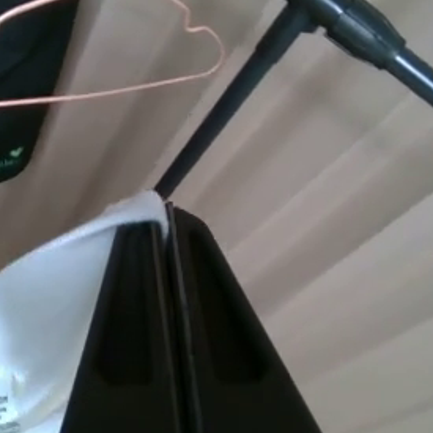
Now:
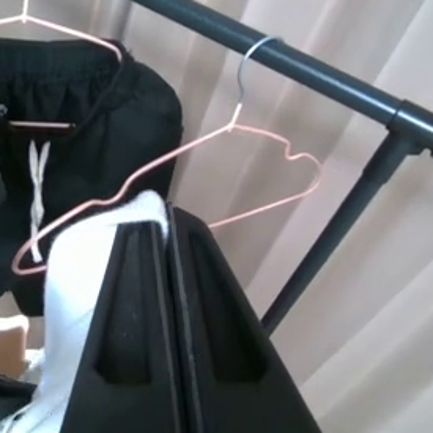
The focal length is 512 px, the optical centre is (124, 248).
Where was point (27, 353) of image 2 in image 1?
out of view
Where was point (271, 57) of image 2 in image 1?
out of view
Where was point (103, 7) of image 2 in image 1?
out of view
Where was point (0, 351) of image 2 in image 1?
out of view
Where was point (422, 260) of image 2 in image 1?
[312, 165]
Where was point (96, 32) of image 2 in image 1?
out of view
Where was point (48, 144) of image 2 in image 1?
out of view
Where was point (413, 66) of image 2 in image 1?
out of view
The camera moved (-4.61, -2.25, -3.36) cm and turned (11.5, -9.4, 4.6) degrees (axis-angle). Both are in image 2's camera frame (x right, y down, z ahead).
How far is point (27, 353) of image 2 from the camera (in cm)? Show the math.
Match in image 1: out of view, so can't triangulate
Depth ≈ 153.3 cm
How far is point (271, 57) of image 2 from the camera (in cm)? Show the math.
Match in image 1: out of view, so can't triangulate
Depth ≈ 42.7 cm
